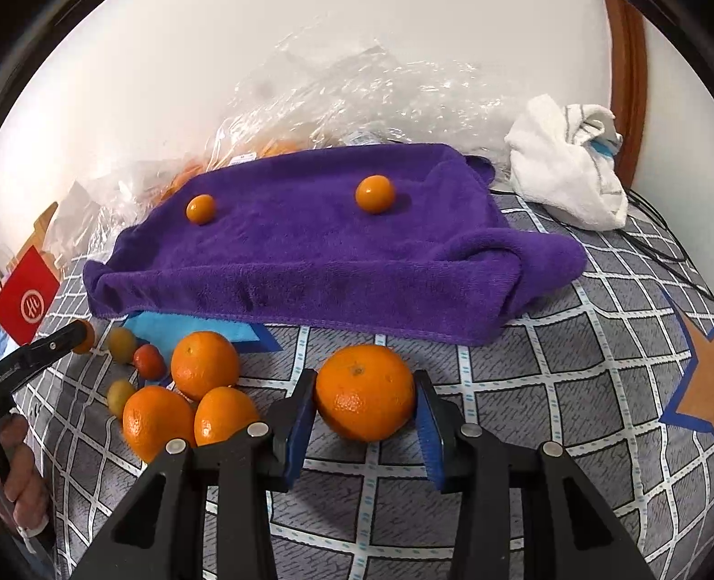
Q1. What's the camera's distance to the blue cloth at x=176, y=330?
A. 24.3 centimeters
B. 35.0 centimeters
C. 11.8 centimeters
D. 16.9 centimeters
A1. D. 16.9 centimeters

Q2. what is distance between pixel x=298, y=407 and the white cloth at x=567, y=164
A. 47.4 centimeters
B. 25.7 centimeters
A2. B. 25.7 centimeters

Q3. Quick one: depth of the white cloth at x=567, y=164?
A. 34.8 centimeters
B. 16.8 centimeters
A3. B. 16.8 centimeters

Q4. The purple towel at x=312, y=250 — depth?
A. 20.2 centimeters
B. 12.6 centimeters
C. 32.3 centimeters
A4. A. 20.2 centimeters

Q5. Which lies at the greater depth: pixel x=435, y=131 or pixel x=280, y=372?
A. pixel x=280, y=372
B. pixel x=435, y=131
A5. B. pixel x=435, y=131

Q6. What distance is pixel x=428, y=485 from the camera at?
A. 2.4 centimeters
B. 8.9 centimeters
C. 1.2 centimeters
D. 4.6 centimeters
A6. B. 8.9 centimeters

